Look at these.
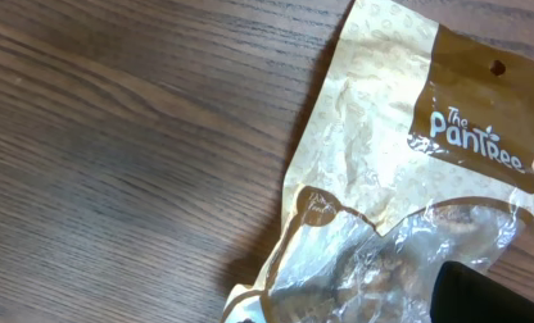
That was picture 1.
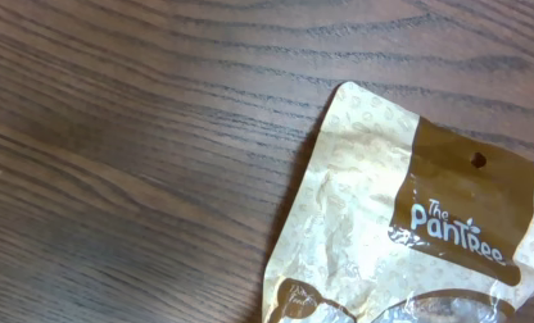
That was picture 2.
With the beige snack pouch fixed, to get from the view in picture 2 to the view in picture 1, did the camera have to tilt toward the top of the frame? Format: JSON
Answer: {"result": "no"}
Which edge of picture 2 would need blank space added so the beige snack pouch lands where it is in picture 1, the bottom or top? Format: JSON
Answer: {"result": "bottom"}
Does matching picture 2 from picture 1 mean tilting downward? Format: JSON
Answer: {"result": "no"}
